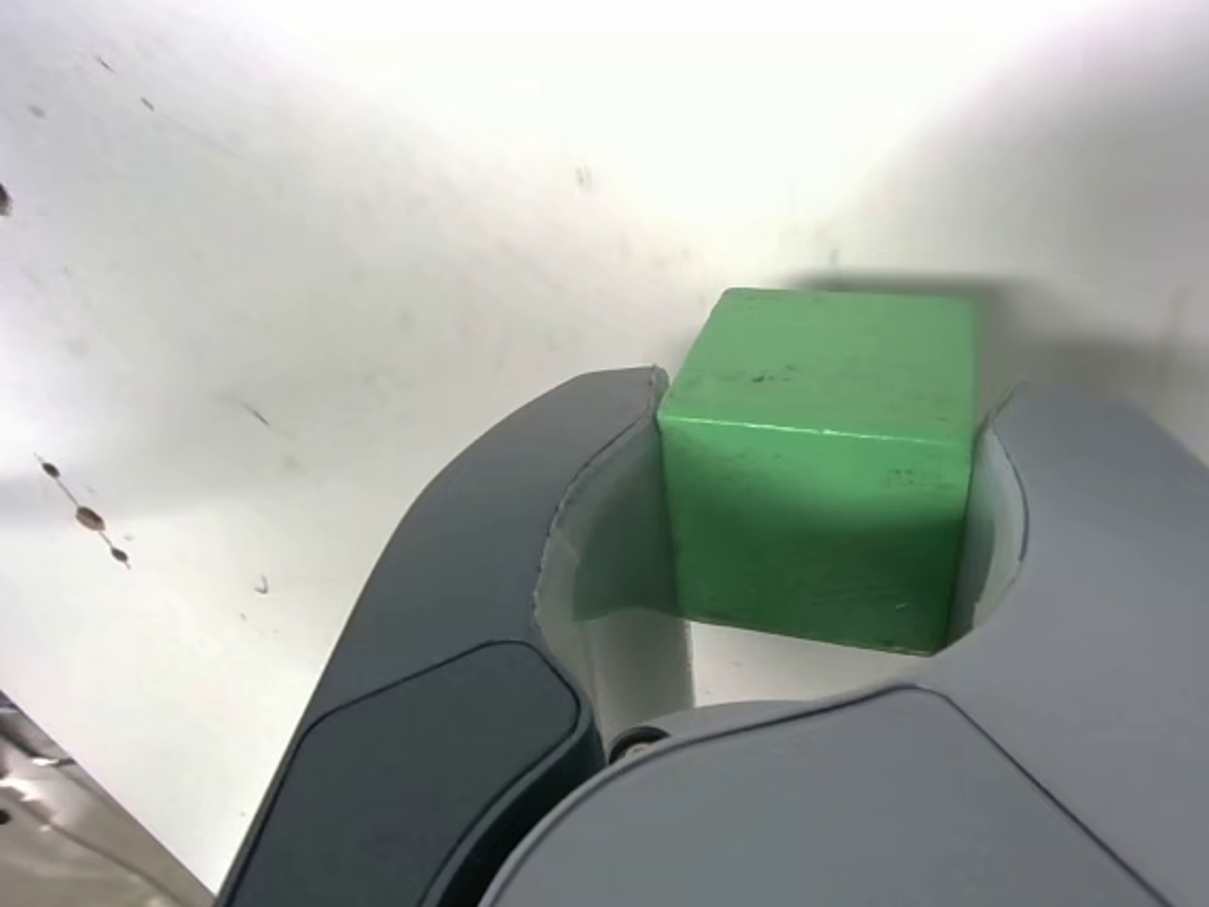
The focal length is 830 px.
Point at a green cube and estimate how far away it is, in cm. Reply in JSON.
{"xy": [821, 464], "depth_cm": 10.2}
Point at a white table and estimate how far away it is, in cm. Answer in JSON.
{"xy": [318, 199], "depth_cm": 18.7}
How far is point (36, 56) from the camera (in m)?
0.19
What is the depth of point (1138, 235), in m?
0.14
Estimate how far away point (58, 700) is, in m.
0.38
